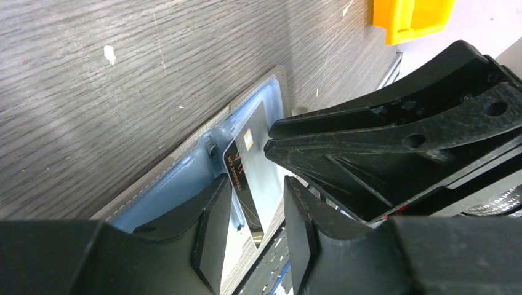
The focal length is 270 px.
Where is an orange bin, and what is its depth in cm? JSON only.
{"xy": [412, 18], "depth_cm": 32.6}
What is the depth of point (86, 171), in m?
0.09
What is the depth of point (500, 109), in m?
0.11
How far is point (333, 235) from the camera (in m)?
0.07
